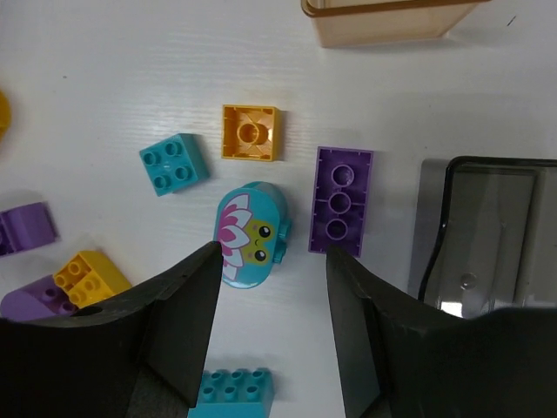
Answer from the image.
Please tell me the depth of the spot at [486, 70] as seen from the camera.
About 19.5cm.
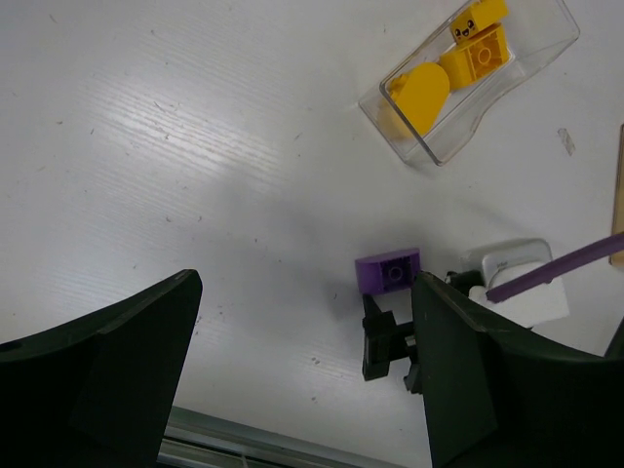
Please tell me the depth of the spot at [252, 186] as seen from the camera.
About 33.4cm.
